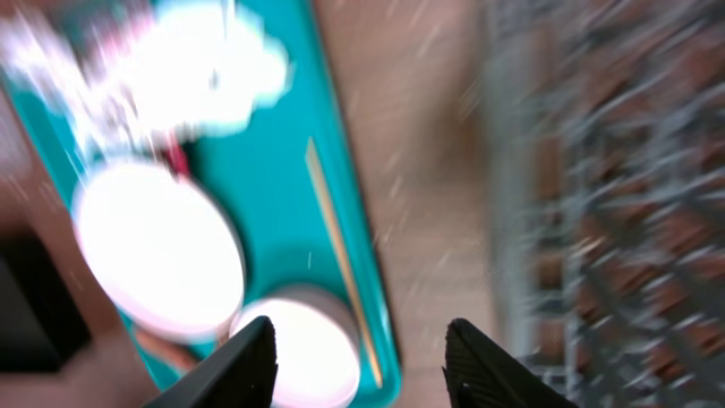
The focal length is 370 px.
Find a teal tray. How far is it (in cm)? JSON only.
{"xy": [247, 164], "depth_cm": 31.2}
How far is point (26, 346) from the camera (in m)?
0.429
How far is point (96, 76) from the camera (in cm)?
27.0
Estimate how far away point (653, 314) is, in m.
0.261
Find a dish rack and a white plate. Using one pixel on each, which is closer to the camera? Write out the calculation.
Dish rack: pixel (605, 67), depth ≈ 22.1 cm
White plate: pixel (154, 236), depth ≈ 35.6 cm
Depths: 22.1 < 35.6
Closer: dish rack
